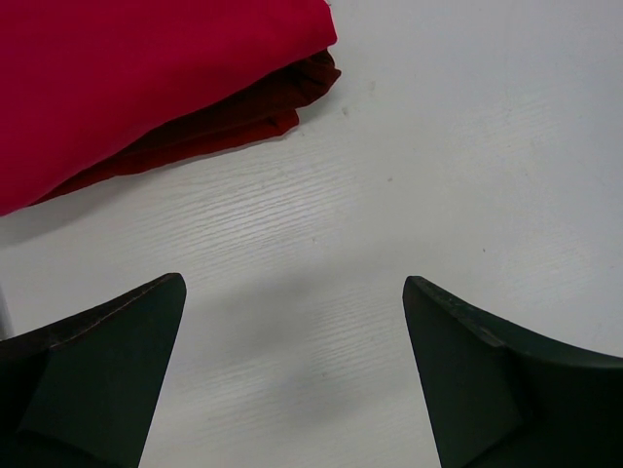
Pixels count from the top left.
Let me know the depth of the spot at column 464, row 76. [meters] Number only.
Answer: 0.300
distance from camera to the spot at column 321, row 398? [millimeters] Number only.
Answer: 282
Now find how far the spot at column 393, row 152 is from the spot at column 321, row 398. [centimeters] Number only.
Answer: 19.3
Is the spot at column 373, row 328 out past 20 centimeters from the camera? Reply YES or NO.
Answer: YES.
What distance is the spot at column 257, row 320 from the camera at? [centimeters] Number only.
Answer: 28.0
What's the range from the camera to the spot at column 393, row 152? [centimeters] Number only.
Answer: 29.3
